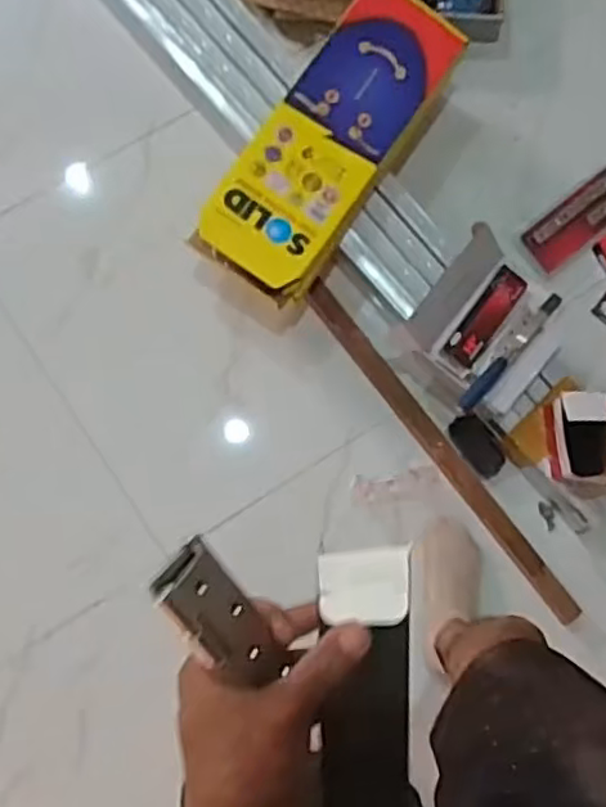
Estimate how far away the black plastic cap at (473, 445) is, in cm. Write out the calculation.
Endpoints: (457, 416), (499, 473)
Real span ~ 11.8 cm
Apparent span = sqrt((499 - 457)**2 + (473 - 416)**2) = 71 px
Focal length ~ 790 px
Distance from the camera = focal length * real span / apparent span = 790 * 11.8 / 71 = 131.3 cm
